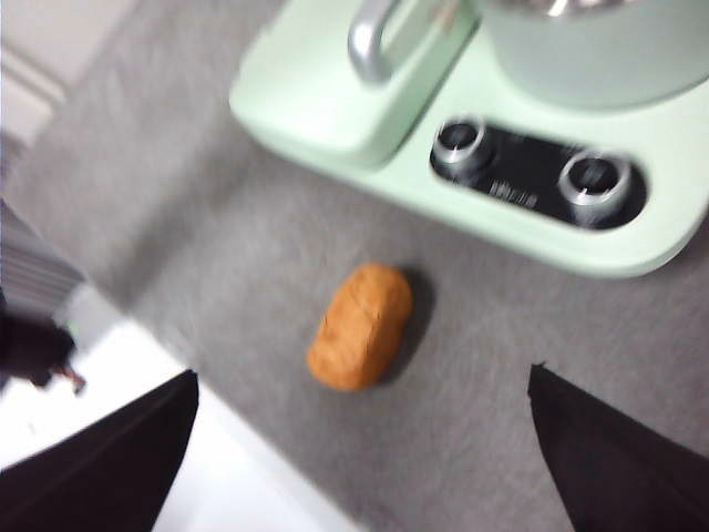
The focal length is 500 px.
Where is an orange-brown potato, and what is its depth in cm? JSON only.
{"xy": [358, 337], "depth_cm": 32.4}
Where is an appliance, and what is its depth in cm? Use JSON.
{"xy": [412, 108], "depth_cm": 34.5}
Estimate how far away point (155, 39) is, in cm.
69.2
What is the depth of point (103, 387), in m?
0.483
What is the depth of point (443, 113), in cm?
34.7
